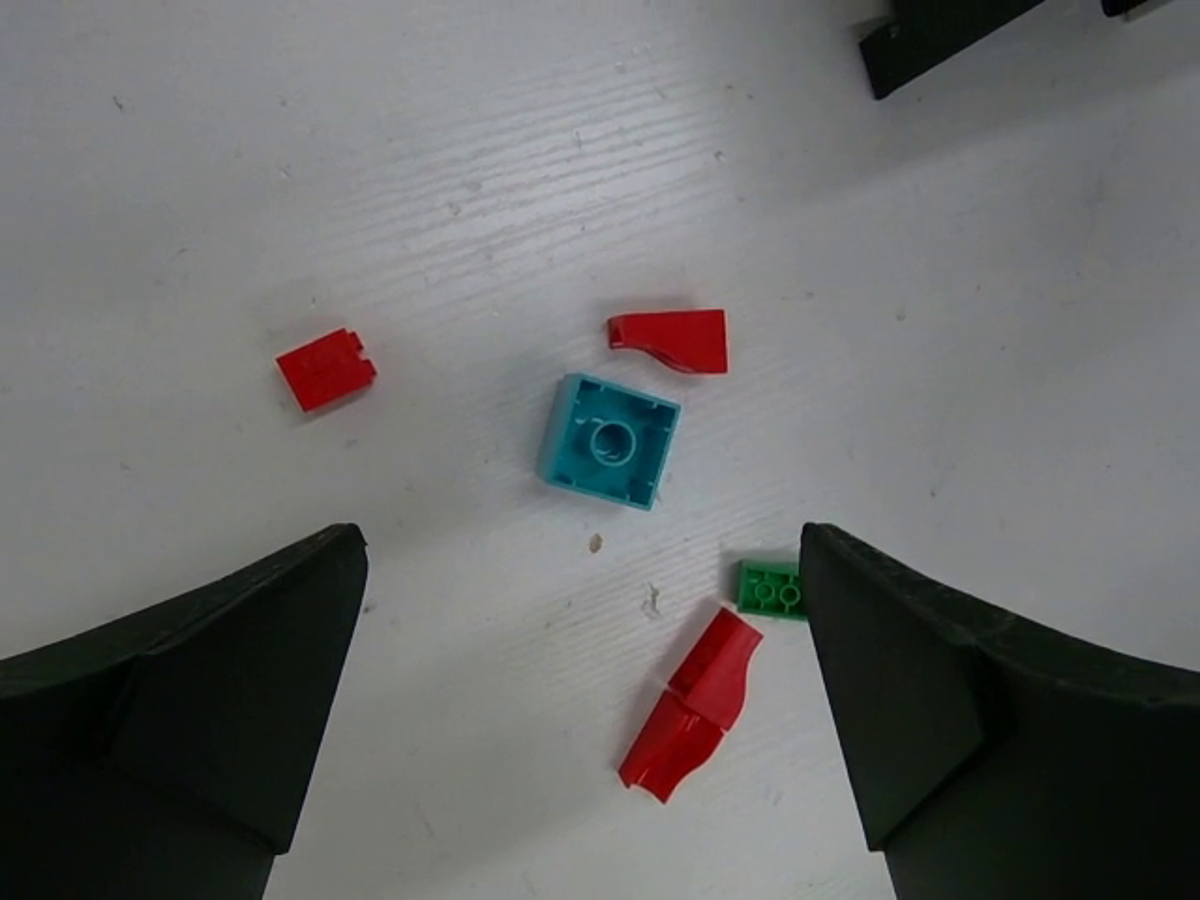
* **the small red brick seen at column 325, row 368 compared to the small green brick seen at column 769, row 589, nearer:** the small red brick
* **Distance (the white desk seen at column 282, row 150, the teal square plastic brick seen at column 610, row 439):** 11.8 cm
* **the small red brick seen at column 325, row 368 grip opening:** 2.2 cm
* **depth reading for the teal square plastic brick seen at column 610, row 439:** 20.9 cm
